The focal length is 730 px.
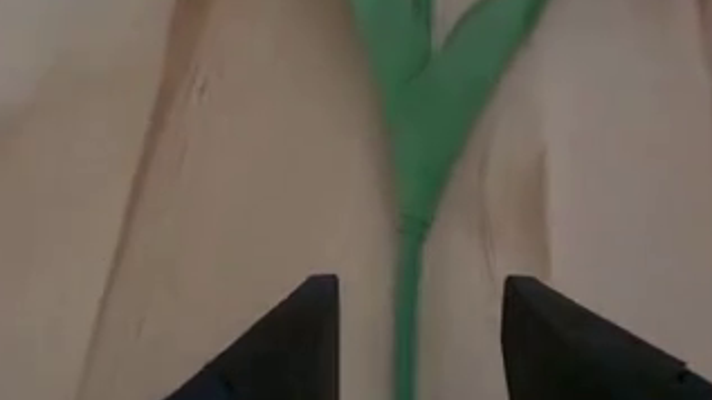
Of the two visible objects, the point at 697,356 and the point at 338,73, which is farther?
the point at 338,73

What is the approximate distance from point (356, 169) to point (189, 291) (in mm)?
43

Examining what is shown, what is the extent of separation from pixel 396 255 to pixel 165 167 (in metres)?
0.053

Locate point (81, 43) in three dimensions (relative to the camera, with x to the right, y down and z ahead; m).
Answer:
(-0.064, -0.036, 0.169)

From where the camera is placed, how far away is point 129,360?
0.445 feet

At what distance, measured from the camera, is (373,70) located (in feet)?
0.555

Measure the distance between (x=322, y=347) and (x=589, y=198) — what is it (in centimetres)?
9.2

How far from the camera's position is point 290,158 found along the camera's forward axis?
0.158m

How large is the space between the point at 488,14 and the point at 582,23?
0.024 m

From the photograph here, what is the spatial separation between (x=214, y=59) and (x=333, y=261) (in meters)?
0.058

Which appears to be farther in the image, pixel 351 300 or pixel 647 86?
pixel 647 86

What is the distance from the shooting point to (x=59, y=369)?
13.4cm

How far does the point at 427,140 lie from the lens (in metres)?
0.160

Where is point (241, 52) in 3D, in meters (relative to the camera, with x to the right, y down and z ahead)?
(-0.027, -0.034, 0.170)

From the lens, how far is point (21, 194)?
0.151 metres

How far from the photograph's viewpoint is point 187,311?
14.1 cm

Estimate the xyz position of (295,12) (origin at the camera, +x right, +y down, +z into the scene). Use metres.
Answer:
(-0.015, -0.046, 0.177)

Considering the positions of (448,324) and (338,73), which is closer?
(448,324)

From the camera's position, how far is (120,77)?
165 millimetres

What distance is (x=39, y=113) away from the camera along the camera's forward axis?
0.525ft

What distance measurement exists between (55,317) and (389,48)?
0.093 metres
